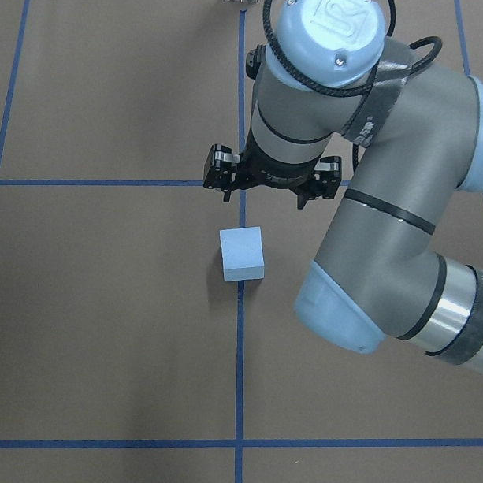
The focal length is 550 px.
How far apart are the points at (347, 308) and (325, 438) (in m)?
0.419
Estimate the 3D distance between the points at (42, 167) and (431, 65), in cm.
69.4
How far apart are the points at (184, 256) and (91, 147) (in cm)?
25.5
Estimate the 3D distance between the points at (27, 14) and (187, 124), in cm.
38.4
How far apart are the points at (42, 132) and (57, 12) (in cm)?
24.9
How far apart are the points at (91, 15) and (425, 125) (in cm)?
83.1
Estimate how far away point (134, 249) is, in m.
0.857
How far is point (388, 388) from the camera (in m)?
0.788
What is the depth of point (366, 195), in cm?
40.8
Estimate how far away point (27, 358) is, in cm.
79.4
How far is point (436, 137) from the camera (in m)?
0.392
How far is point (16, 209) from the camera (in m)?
0.881
